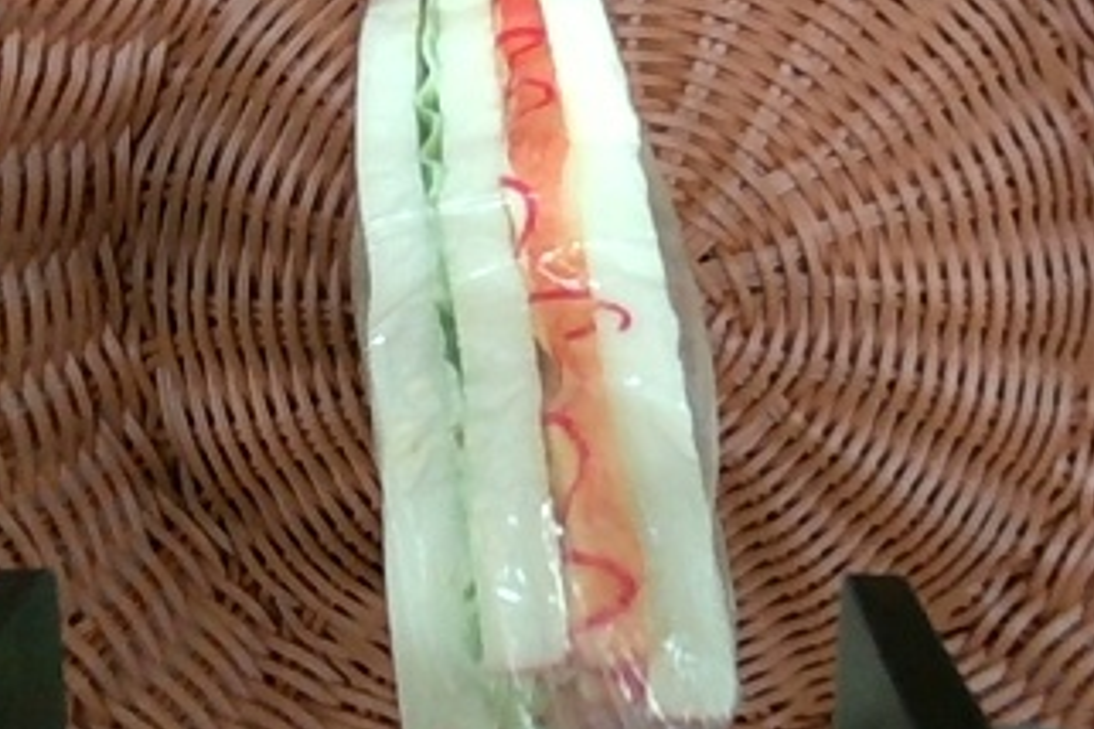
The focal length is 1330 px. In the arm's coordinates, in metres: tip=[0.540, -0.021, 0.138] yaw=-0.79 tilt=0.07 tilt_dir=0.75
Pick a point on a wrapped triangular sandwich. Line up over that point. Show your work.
Wrapped triangular sandwich: pixel (533, 396)
Going straight down, the gripper lands at: (471, 517)
Error right in the picture ≈ 0.009 m
Error up in the picture ≈ 0.015 m
Picture right, in the arm's axes = (cos(yaw), sin(yaw)) = (cos(-0.79), sin(-0.79)) = (0.704, -0.710)
Picture up, in the arm's axes = (-sin(yaw), cos(yaw)) = (0.710, 0.704)
Move = error right · picture right + error up · picture up = 0.009 · (0.704, -0.710) + 0.015 · (0.710, 0.704) = (0.017, 0.004) m
New position = tip + move = (0.540, -0.021) + (0.017, 0.004) = (0.557, -0.017) m
Distance to move = √(0.017² + 0.004²) = 0.017 m
Lined up before the move (within 0.02 m)? 0.017 < 0.02, so yes
